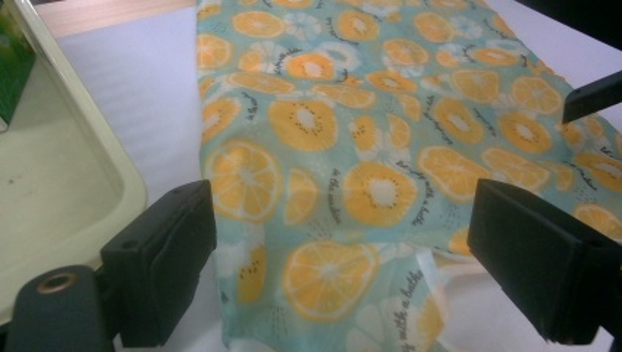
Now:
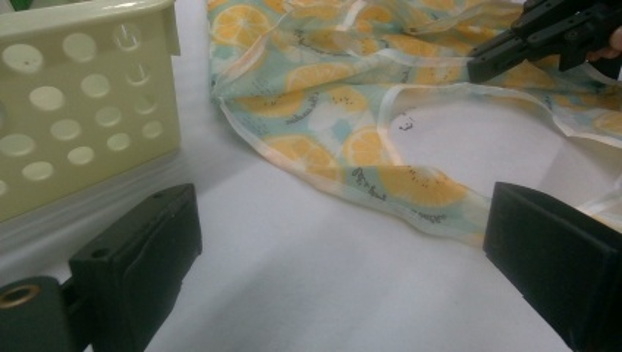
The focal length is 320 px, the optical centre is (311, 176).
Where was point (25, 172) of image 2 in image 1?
out of view
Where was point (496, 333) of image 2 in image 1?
out of view
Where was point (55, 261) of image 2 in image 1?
out of view
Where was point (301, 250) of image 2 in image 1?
out of view
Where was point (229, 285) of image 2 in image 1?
out of view
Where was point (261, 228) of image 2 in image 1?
out of view
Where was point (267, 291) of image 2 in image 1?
out of view
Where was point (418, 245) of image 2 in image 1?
out of view
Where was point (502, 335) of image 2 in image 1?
out of view
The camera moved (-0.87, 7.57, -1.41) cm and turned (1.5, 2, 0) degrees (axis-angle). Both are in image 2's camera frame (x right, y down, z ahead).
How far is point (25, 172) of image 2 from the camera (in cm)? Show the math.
In image 1: out of view, so can't triangulate
Estimated depth ~ 12.2 cm
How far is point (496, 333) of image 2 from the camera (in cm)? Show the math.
In image 1: out of view, so can't triangulate
Estimated depth ~ 14.2 cm
